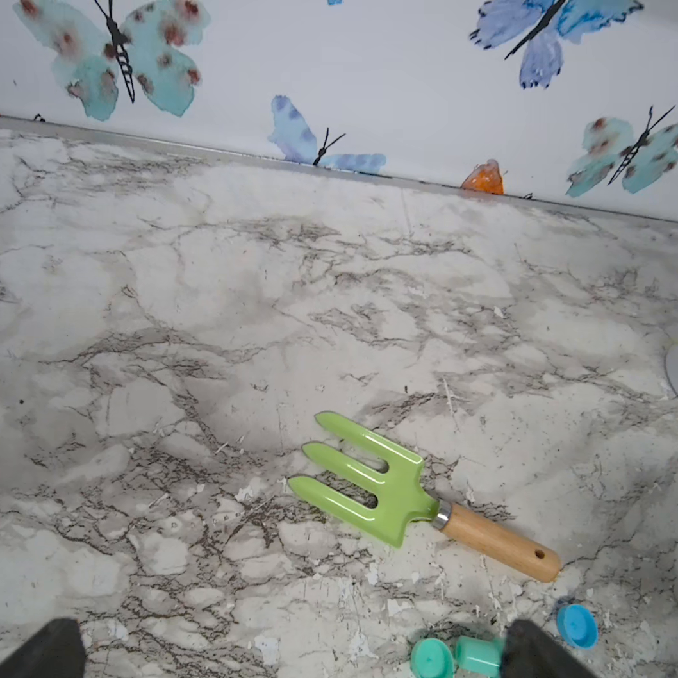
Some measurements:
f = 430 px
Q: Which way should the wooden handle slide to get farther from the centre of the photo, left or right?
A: right
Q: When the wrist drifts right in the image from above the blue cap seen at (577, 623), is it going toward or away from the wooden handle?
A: away from
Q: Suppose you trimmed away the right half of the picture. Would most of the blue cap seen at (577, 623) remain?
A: no
